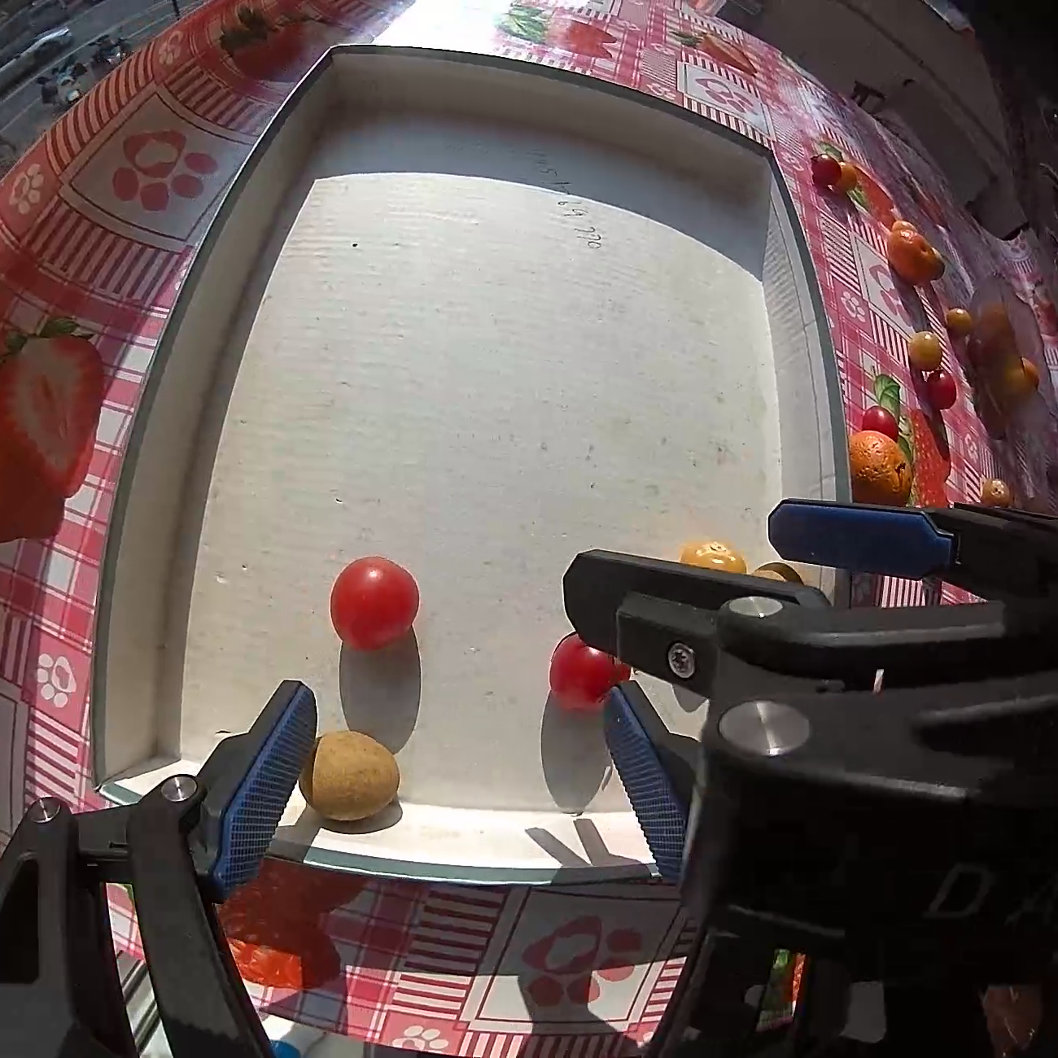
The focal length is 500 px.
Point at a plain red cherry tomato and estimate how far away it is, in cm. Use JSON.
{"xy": [373, 603], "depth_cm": 12.1}
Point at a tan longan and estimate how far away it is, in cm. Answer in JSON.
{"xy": [349, 776], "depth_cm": 11.3}
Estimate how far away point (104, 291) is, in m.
0.132
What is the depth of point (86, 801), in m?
0.121
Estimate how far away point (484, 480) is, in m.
0.144
